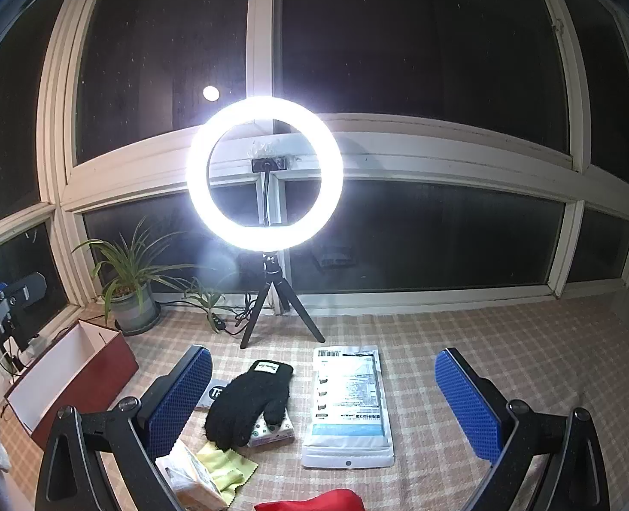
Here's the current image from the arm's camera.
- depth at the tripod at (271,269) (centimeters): 48.8
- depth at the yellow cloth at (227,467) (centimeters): 26.6
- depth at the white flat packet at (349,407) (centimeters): 35.5
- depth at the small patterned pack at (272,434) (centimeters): 30.9
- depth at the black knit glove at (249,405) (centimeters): 34.4
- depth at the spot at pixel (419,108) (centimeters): 50.6
